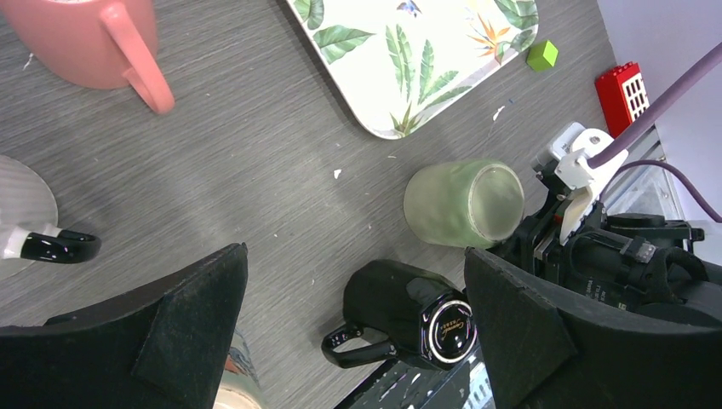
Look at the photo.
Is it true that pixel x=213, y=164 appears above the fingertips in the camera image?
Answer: Yes.
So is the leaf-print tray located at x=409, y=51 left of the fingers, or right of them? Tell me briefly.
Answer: Right for the leaf-print tray.
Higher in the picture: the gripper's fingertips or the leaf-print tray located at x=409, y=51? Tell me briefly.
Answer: The leaf-print tray located at x=409, y=51 is higher in the picture.
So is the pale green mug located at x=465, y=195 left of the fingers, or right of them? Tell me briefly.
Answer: Right for the pale green mug located at x=465, y=195.
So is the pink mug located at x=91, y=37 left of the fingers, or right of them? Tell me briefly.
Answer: Left for the pink mug located at x=91, y=37.
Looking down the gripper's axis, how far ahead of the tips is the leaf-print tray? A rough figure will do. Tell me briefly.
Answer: 30cm more.
